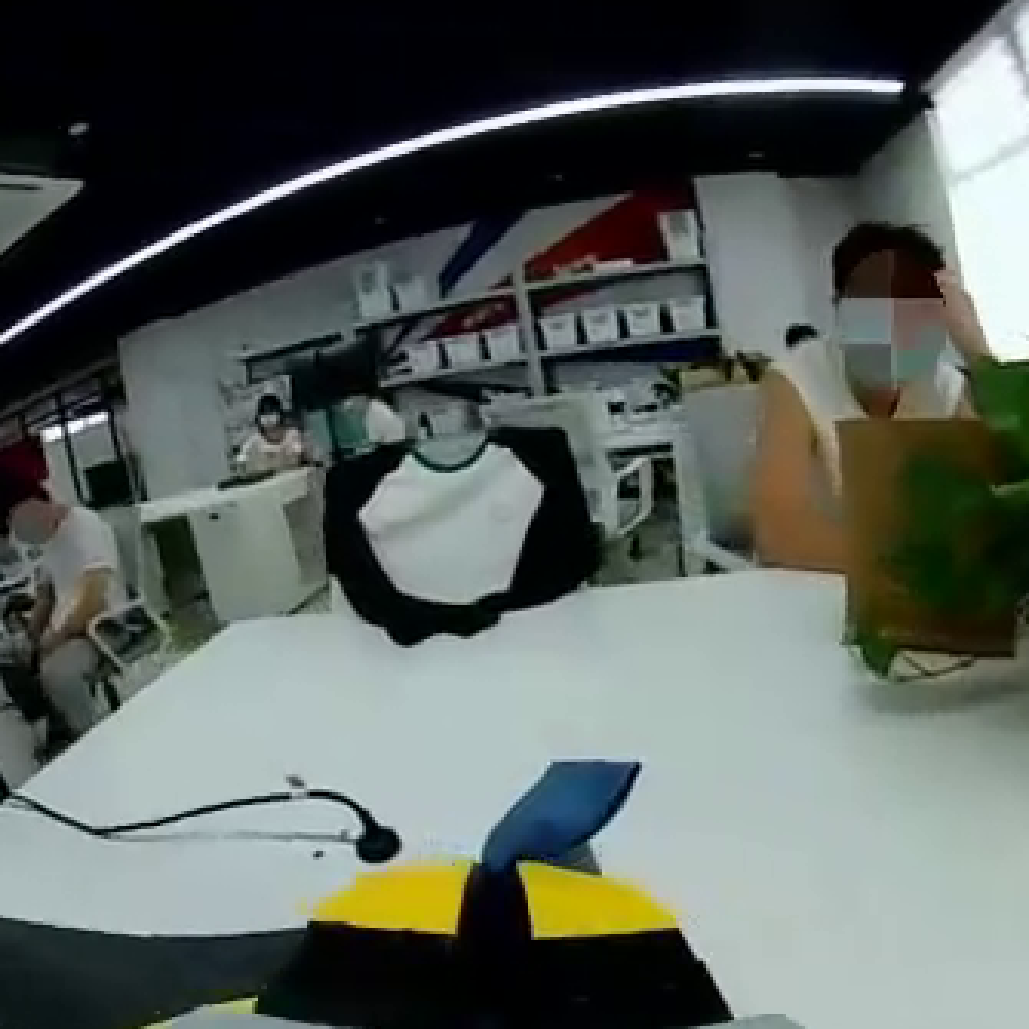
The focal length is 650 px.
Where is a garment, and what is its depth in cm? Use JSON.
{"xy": [437, 548], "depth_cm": 108.8}
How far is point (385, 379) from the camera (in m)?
5.240
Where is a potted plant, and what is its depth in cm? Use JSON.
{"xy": [1018, 542], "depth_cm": 42.1}
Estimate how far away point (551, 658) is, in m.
0.793
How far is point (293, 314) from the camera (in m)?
5.273
